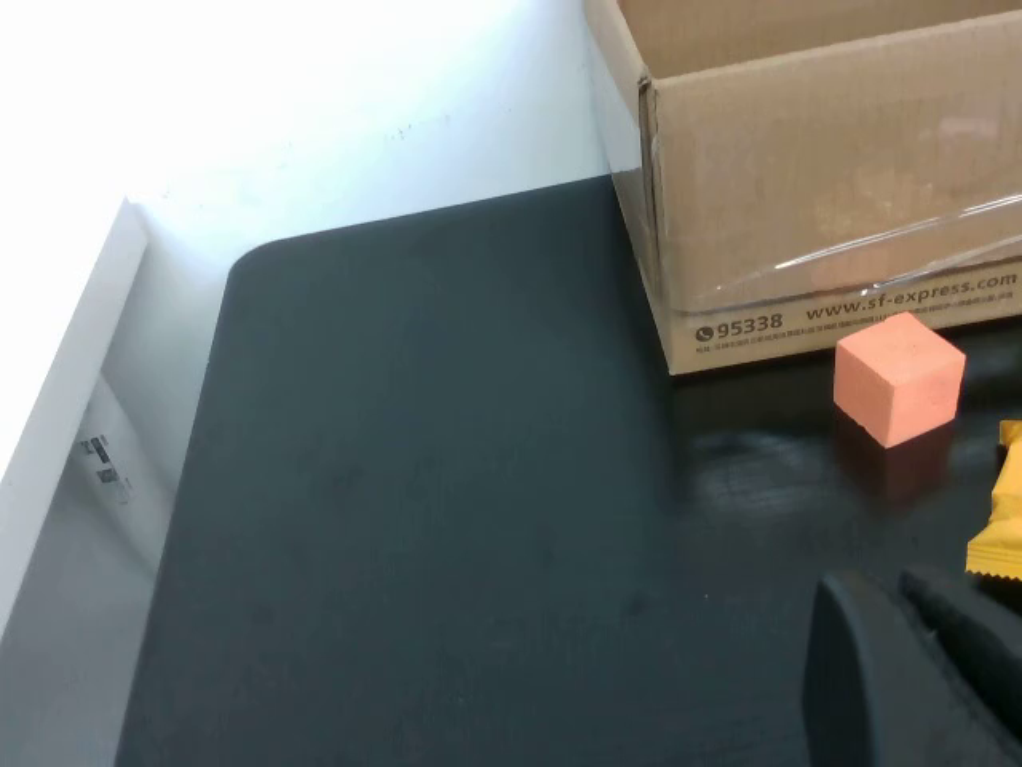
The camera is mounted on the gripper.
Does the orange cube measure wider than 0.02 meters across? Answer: yes
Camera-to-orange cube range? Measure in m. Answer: Roughly 0.397 meters.
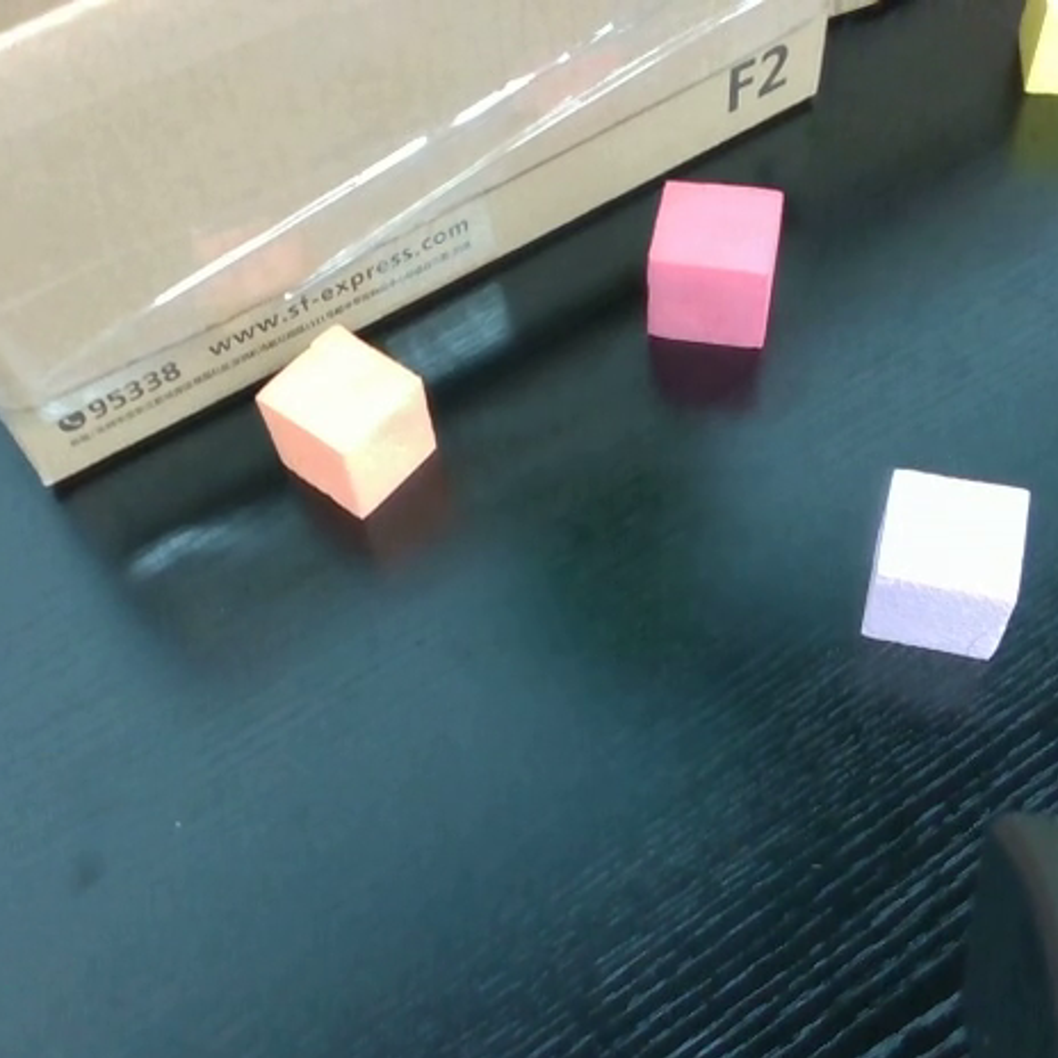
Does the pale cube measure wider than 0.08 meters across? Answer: no
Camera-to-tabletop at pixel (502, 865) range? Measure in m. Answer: Roughly 0.371 meters.
